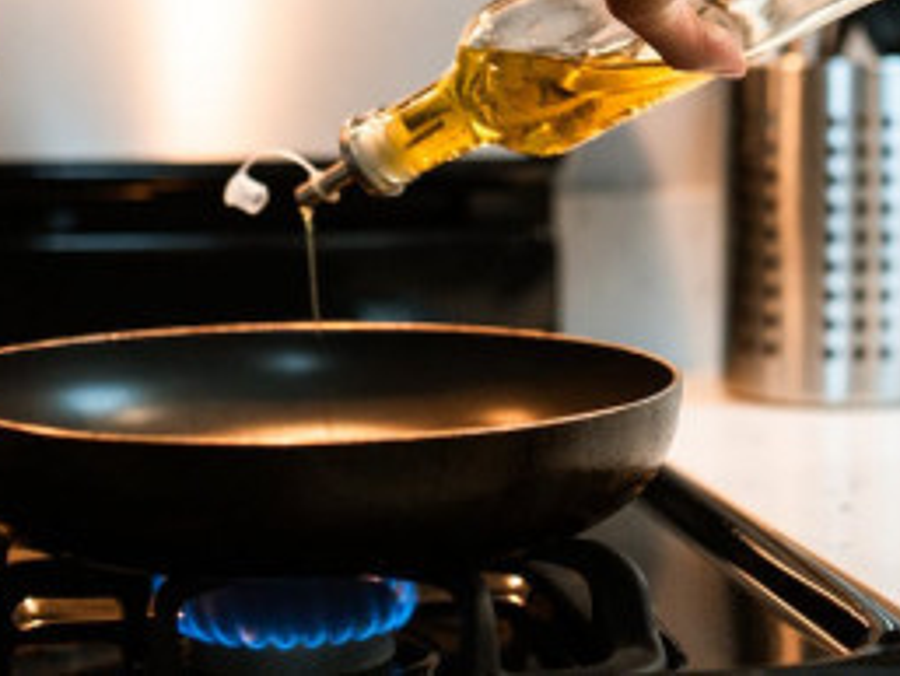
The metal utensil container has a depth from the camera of 135 cm.
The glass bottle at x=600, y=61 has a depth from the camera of 101 cm.
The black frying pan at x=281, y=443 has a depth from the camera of 87 cm.
